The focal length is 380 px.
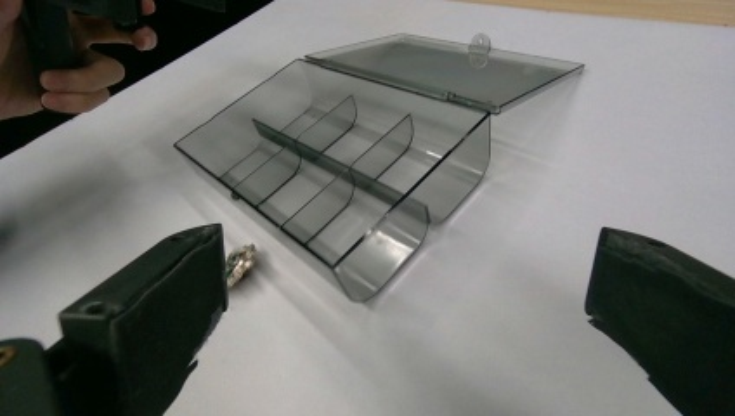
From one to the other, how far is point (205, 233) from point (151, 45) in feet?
0.90

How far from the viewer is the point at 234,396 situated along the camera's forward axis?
0.18m

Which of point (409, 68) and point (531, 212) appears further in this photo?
point (409, 68)

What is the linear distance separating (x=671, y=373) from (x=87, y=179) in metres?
0.45

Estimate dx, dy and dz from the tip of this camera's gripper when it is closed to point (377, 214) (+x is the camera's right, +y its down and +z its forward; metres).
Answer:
(-0.002, -0.003, 0.123)

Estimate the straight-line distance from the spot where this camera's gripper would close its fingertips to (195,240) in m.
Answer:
0.06

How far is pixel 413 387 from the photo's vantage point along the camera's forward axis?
167 mm

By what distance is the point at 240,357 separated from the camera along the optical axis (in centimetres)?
19.8

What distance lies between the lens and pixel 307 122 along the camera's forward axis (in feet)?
1.07

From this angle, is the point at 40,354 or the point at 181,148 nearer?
the point at 40,354

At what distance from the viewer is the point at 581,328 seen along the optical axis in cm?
16.5

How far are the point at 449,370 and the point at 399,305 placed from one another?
1.57 inches

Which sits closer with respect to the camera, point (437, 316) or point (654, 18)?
point (437, 316)

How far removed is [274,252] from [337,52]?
0.837 feet

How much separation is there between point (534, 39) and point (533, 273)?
234 millimetres

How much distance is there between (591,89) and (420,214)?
17.2cm

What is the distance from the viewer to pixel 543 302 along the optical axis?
17.6cm

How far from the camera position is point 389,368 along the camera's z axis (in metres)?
0.17

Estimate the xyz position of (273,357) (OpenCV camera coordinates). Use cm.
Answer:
(-4.8, 7.7, 19.3)

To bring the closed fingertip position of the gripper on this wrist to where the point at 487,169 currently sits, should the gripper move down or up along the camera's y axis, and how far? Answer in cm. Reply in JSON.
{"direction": "up", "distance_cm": 3.1}

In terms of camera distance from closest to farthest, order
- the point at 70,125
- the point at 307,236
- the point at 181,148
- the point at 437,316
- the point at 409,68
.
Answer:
the point at 437,316 → the point at 307,236 → the point at 181,148 → the point at 409,68 → the point at 70,125

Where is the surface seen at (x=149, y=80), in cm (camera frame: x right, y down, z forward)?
(-28.5, -16.7, 49.2)

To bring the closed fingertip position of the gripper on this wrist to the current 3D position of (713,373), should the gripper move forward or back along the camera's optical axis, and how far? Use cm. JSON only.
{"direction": "back", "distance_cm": 5.3}

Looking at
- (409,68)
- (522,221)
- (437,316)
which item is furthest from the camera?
(409,68)

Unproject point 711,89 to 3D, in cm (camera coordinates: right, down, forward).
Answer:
(21.7, -7.4, 23.5)

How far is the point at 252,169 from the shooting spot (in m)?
0.30

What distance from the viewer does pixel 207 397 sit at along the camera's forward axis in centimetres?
18.8
